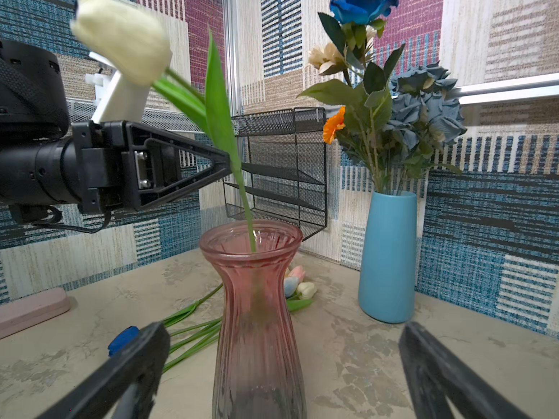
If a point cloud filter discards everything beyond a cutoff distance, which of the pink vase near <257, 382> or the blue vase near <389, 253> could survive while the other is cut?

the pink vase

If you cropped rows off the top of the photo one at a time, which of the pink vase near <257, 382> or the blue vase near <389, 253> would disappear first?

the blue vase

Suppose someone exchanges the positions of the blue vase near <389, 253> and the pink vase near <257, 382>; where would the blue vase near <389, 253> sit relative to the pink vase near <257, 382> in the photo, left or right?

left

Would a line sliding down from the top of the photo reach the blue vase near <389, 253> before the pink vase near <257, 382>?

yes

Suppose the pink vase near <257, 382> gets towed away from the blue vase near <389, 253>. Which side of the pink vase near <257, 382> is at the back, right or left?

right

